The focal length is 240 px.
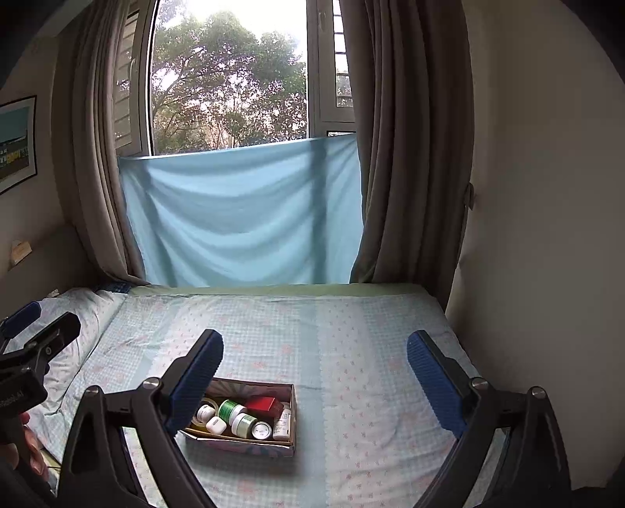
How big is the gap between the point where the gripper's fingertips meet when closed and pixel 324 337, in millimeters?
706

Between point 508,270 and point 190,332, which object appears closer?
point 508,270

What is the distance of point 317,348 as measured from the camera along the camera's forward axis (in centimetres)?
76.1

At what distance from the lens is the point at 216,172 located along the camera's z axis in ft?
3.271

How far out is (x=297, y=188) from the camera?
3.448ft

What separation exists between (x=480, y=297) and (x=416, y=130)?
70.3 cm

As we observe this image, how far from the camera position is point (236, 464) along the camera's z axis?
422 mm

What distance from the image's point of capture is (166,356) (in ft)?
2.304

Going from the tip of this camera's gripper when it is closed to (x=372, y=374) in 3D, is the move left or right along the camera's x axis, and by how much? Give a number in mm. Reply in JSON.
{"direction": "right", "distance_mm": 179}

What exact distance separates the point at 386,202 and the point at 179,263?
114.0 centimetres

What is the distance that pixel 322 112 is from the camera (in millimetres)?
886

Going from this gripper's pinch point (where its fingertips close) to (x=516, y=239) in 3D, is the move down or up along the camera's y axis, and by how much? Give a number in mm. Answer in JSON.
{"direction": "up", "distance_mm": 132}

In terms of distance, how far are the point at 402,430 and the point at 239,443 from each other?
0.414 metres

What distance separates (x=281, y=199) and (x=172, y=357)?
81.5 centimetres

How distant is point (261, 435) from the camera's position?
0.474m

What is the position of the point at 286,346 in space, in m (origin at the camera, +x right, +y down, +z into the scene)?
(-0.090, 0.262, 0.774)

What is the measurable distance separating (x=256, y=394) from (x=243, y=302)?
451 mm

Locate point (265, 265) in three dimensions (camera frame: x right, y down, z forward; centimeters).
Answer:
(-25.0, -1.0, 124.7)

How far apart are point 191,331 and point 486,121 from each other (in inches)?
55.47

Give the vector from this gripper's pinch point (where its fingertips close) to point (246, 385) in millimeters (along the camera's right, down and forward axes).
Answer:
(-174, 270, 427)

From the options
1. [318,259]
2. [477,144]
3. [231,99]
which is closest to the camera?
[477,144]

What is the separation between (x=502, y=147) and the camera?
572 mm

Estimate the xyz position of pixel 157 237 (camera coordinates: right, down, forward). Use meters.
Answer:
(-0.887, -0.176, 1.151)

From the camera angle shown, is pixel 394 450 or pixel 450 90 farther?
pixel 450 90

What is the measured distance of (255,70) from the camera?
0.789 m

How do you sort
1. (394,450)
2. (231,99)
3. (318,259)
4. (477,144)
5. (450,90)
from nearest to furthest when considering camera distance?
1. (394,450)
2. (450,90)
3. (477,144)
4. (231,99)
5. (318,259)

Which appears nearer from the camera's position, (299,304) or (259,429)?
(259,429)
